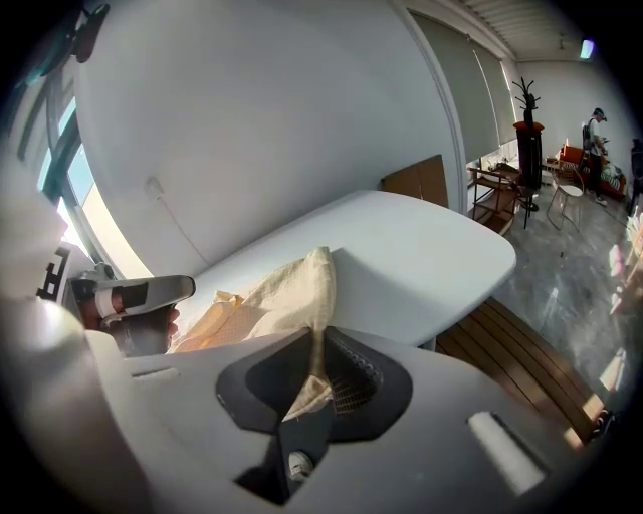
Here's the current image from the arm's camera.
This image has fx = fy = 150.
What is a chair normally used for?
It is used for sitting on.
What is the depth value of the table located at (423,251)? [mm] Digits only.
194
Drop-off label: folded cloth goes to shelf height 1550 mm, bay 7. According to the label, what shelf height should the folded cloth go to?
1550 mm
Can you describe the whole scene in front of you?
A dark gripper is holding a piece of cream-colored cloth over a white table with rounded corners, beside a light-colored wall. On the left, a hand holds a grey and black device near a window. In the background on the right, a person stands in a room with a shiny grey floor, a chair and a tall dark coat stand.
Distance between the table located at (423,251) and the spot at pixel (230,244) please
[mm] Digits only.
803
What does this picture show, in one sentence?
It shows a gripper holding a light-colored cloth at a white table in a bright room, with a person standing in the background.
